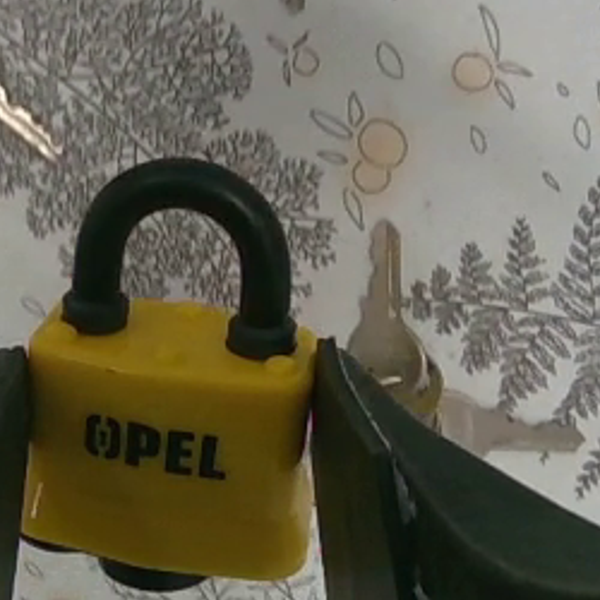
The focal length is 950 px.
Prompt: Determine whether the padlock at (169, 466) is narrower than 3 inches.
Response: Yes

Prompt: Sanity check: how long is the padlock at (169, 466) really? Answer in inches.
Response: It comes to about 2.7 inches.

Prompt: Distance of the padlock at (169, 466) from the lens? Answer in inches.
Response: The depth is 5.5 inches.

